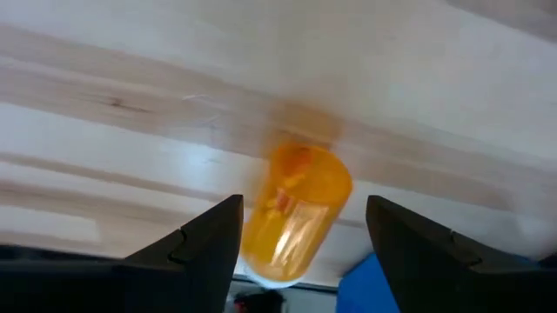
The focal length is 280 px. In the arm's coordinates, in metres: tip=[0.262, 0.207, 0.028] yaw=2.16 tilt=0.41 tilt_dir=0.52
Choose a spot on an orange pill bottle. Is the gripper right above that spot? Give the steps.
Orange pill bottle: at (296, 213)
Where the gripper would land: (305, 179)
Error right in the image: about -0.003 m
Error up in the image: about -0.010 m
Image right, in the arm's axes = (cos(yaw), sin(yaw)) = (cos(2.16), sin(2.16)) = (-0.556, 0.831)
Image up, in the arm's axes = (-sin(yaw), cos(yaw)) = (-0.831, -0.556)
Move = error right * image right + error up * image up = -0.003 * (-0.556, 0.831) + (-0.010) * (-0.831, -0.556) = (0.010, 0.003) m
New position = tip + move = (0.262, 0.207) + (0.010, 0.003) = (0.272, 0.210) m
Distance to move = sqrt(0.010^2 + 0.003^2) = 0.010 m
Lined up (within 0.02 m)? 0.010 < 0.02, so yes
